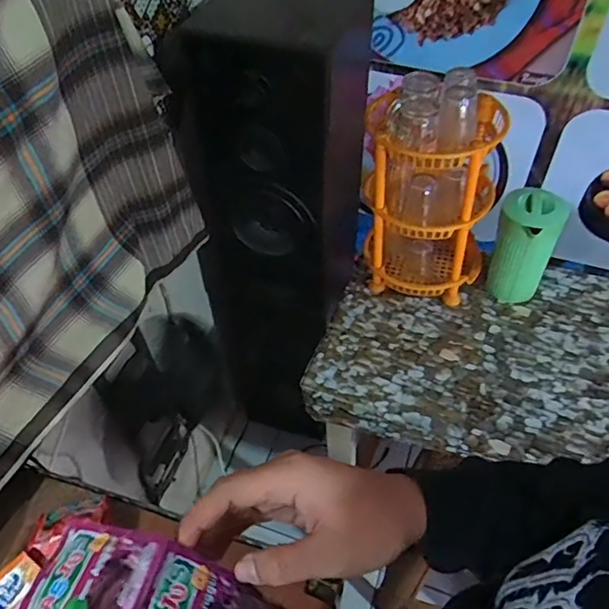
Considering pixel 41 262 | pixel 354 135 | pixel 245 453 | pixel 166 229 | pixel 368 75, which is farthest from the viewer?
pixel 245 453

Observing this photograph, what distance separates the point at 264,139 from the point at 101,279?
0.393m

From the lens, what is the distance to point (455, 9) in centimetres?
118.6

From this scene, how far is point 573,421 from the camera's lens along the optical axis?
91.2 cm

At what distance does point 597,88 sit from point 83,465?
1.260 meters

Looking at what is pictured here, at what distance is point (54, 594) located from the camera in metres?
0.320

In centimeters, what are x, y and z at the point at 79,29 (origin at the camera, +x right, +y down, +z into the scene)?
(-25.2, -30.7, 62.6)

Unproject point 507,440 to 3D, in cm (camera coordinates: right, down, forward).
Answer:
(32.2, 21.6, 88.8)

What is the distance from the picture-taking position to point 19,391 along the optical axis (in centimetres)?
66.8

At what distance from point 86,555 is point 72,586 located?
1.8 cm

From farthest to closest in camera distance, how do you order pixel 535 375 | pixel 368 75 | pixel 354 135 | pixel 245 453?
pixel 245 453, pixel 354 135, pixel 368 75, pixel 535 375

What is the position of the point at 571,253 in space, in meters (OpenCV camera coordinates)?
(0.692, -0.132, 1.449)

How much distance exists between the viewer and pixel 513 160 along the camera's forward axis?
1.347 meters

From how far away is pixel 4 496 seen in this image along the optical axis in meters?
0.610

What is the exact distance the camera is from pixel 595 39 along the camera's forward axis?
1.137 m

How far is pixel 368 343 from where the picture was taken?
102.0 centimetres

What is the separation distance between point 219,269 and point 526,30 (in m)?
0.813

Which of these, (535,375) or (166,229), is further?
(535,375)

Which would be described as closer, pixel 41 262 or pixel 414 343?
pixel 41 262

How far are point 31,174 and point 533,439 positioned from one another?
0.802m

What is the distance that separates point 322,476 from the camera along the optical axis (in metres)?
0.351

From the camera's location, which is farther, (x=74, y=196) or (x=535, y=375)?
(x=535, y=375)

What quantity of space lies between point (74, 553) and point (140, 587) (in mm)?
55
